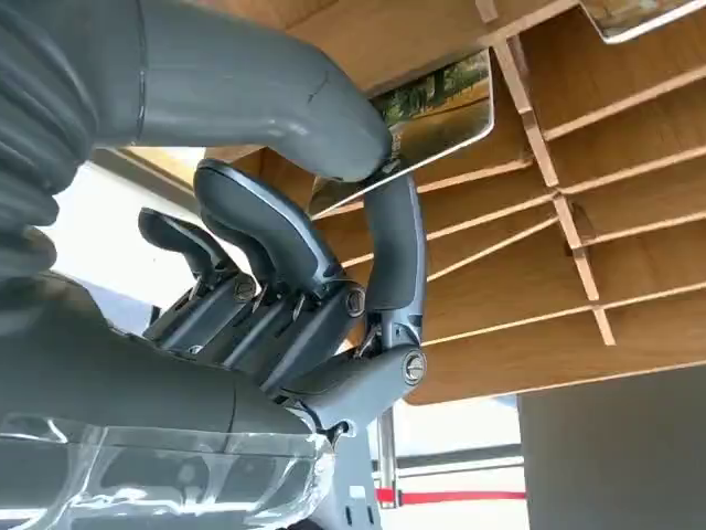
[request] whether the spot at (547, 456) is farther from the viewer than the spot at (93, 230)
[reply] no
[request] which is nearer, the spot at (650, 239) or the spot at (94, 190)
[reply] the spot at (650, 239)
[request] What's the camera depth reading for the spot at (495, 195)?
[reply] 15.3 centimetres
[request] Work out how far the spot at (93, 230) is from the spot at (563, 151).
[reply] 26.0 centimetres
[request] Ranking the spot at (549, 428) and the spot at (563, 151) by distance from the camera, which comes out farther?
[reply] the spot at (549, 428)
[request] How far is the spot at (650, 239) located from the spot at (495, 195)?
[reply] 6.2 centimetres
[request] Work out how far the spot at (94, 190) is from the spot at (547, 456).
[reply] 27.8 centimetres
